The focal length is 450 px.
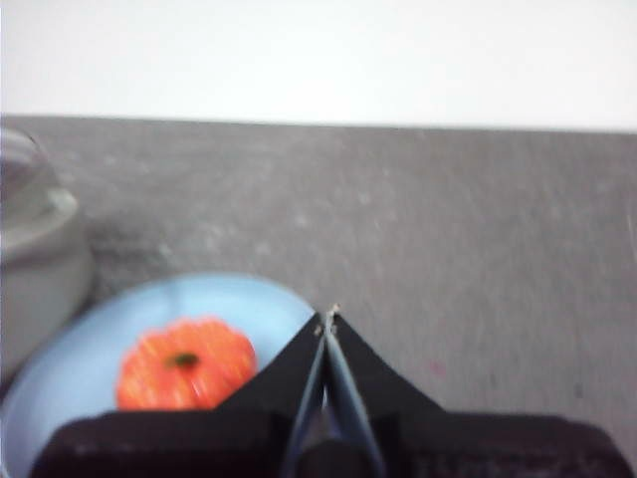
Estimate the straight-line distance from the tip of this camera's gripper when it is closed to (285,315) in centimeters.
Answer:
21.9

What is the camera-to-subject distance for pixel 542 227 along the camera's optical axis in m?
0.458

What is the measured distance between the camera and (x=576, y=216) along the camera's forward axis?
18.59 inches

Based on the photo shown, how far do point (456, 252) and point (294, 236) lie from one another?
6.45 inches

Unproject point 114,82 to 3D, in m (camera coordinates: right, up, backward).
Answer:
(-0.393, 0.289, -0.838)

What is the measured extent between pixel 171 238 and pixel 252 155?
231 millimetres

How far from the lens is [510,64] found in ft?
2.209

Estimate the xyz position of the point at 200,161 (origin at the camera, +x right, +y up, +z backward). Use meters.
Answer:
(-0.184, 0.111, -0.655)

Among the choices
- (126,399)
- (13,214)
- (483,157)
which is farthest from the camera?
(483,157)

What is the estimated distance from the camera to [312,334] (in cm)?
11.0

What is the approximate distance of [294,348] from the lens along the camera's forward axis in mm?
103

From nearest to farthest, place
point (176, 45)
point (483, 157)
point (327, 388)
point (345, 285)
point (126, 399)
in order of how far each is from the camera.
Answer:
point (327, 388) → point (126, 399) → point (345, 285) → point (483, 157) → point (176, 45)

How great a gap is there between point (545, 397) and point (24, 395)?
1.088 ft

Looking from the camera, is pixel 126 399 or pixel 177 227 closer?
pixel 126 399

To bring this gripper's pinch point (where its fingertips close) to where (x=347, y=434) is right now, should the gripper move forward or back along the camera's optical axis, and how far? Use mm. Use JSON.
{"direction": "back", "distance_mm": 41}

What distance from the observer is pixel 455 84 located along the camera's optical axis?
0.707 meters

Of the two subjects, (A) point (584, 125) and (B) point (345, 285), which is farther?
(A) point (584, 125)

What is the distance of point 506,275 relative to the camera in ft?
1.301

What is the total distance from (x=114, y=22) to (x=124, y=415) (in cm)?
89.1

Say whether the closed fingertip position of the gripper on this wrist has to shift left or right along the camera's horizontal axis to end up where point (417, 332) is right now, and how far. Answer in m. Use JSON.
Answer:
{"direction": "right", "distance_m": 0.070}

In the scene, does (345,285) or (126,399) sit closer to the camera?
(126,399)

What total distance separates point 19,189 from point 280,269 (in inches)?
8.35

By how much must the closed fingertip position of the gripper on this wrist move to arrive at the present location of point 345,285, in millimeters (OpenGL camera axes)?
(17, -16, -263)

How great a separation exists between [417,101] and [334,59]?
5.92 inches

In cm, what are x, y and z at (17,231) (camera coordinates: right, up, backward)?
(-19.0, 0.4, -27.7)

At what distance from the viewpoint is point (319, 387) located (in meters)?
0.111

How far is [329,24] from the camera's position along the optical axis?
0.704 metres
